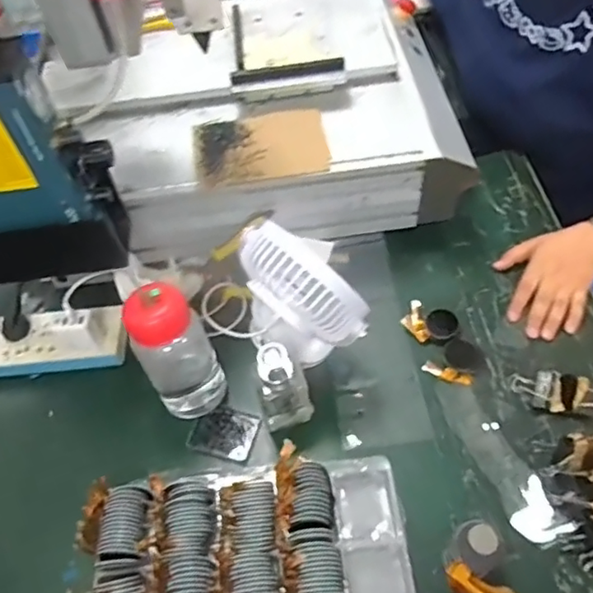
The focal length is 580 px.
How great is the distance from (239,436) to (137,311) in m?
0.20

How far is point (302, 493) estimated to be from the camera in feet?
1.84

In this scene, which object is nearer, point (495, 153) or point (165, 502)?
point (165, 502)

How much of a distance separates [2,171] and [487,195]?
639mm

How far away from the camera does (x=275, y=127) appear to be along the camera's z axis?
749 mm

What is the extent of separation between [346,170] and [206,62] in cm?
27.7

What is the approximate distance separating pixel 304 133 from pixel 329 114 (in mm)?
51

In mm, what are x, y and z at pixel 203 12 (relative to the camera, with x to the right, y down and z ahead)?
(-97, -294, 597)

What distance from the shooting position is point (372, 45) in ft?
2.59

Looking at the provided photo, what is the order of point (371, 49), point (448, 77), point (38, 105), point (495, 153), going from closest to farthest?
point (38, 105) < point (371, 49) < point (495, 153) < point (448, 77)

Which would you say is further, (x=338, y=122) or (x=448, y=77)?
(x=448, y=77)

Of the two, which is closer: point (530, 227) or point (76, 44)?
point (76, 44)

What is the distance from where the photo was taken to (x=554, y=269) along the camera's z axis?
0.72 metres

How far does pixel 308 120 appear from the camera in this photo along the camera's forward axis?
0.76m

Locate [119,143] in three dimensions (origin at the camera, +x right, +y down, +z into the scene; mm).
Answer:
(-236, -204, 766)

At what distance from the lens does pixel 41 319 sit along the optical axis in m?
0.75

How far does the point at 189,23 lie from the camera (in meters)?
0.60

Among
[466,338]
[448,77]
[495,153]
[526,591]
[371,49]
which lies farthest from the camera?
[448,77]

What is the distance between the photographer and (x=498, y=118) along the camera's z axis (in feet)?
2.93

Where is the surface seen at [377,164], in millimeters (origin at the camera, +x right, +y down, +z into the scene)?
(99, -162, 705)

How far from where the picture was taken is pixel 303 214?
0.76 metres

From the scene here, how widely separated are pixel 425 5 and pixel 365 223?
604 millimetres

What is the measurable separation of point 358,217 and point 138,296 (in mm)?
332
